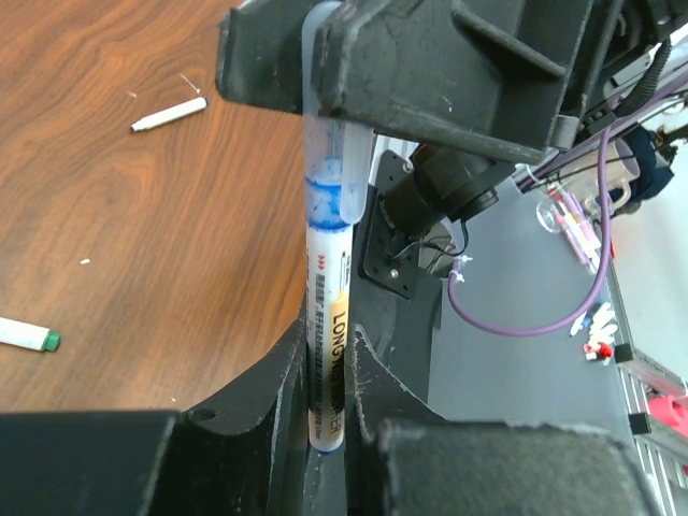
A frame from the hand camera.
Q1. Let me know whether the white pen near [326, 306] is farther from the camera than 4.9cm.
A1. Yes

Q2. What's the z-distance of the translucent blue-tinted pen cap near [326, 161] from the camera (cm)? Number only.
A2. 9.1

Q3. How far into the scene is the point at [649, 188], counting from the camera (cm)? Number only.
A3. 120.1

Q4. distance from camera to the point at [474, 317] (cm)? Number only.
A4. 50.1

